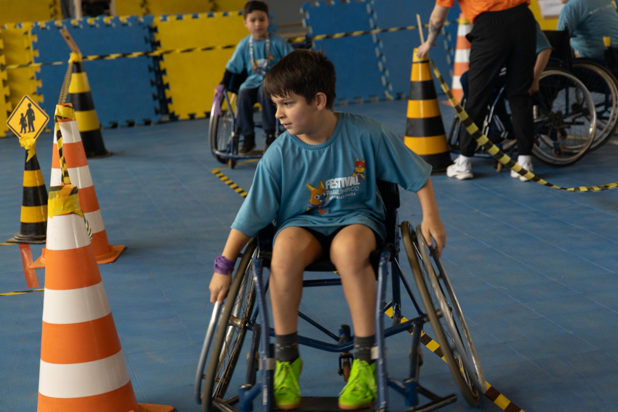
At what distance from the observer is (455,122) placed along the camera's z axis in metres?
5.39

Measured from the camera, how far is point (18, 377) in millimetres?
2445

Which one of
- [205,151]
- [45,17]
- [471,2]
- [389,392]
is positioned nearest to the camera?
[389,392]

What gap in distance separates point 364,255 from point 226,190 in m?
3.22

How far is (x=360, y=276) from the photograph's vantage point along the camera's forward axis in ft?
6.35

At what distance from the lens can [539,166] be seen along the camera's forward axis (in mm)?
5234

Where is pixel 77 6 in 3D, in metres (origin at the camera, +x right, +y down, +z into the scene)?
(-3.36, -2.89, 9.80)

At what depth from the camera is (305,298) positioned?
306cm

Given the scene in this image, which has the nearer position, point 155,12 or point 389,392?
point 389,392

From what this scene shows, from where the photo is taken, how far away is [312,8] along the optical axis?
908cm

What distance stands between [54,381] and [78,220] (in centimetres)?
49

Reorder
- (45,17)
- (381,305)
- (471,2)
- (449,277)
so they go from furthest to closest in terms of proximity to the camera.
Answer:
(45,17)
(471,2)
(449,277)
(381,305)

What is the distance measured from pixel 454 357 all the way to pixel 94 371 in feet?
3.46

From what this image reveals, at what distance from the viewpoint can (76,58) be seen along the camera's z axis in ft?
20.9

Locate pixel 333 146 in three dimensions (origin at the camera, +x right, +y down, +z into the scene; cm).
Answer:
(8, -19, 214)

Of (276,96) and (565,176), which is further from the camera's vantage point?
(565,176)

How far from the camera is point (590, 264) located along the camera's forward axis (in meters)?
3.23

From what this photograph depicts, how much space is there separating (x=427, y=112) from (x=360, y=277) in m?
3.39

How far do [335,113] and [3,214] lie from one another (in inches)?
133

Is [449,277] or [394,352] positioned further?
[449,277]

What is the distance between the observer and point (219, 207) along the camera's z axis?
4.61 meters

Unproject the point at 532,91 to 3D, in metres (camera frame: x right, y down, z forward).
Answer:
(1.59, -0.82, 4.82)

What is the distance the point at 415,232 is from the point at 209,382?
30.2 inches
